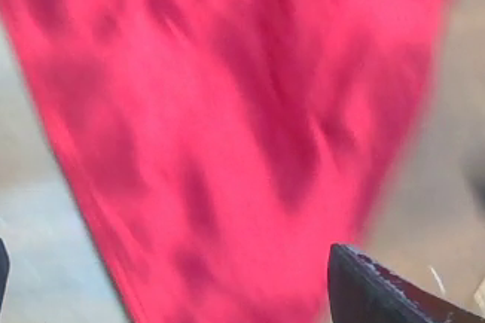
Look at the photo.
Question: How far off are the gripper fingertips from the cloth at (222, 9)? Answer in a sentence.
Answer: From the end effector fingertips to the cloth it is 7.6 inches.

